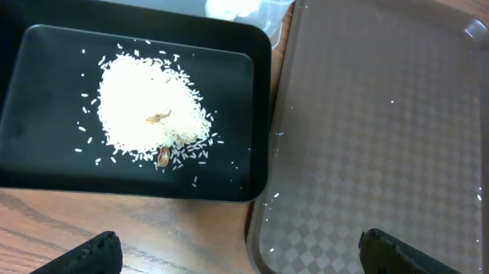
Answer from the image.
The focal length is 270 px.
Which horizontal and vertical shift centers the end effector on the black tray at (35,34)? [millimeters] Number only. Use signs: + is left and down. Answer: +216, -58
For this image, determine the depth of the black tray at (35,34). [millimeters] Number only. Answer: 282
